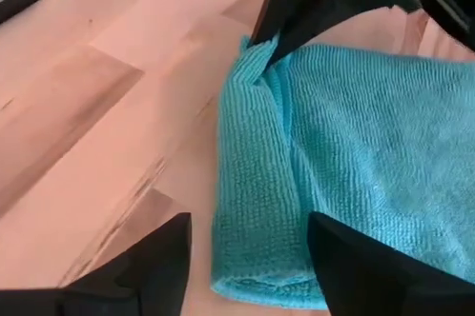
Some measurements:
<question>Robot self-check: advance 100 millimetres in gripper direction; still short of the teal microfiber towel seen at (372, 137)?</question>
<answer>no</answer>
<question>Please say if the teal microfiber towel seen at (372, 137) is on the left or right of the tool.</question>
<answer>right</answer>
